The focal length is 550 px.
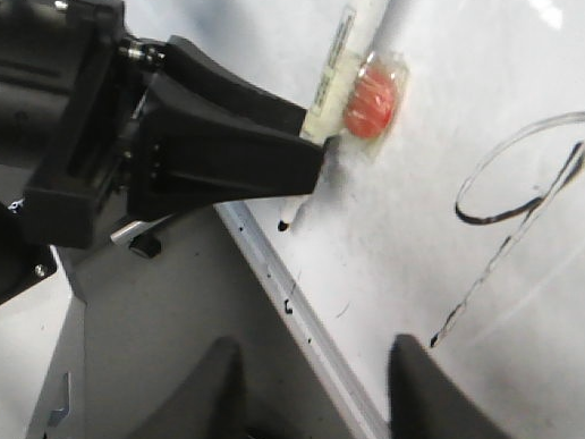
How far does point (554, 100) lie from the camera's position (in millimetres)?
180

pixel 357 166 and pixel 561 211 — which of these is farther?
pixel 357 166

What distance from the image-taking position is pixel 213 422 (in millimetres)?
101

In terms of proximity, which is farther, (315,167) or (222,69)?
(222,69)

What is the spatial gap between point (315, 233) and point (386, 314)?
5.7cm

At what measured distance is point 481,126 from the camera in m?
0.202

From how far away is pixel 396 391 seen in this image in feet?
0.384

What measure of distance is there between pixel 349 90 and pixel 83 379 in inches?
15.84

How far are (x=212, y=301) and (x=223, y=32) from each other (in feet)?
3.663

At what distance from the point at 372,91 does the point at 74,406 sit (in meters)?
0.427

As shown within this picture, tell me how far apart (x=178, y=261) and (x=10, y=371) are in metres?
1.009

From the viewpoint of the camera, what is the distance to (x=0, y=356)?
461 millimetres

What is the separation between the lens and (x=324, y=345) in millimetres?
280

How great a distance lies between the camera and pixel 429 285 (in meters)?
0.228

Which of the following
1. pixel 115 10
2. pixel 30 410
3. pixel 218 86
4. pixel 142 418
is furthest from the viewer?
pixel 30 410

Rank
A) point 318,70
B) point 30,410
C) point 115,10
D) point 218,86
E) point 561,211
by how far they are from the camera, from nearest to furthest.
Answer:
point 561,211 < point 115,10 < point 218,86 < point 318,70 < point 30,410

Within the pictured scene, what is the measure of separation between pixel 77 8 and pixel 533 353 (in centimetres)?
20.0

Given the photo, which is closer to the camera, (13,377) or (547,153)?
(547,153)

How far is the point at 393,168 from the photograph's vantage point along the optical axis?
0.237m

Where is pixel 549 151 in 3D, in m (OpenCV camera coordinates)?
(0.086, -0.023, 0.183)

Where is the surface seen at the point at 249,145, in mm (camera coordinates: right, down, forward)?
(-16, -27, 206)

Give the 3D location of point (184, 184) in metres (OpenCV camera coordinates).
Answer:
(-0.040, -0.013, 0.209)

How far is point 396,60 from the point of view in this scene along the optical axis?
230 mm
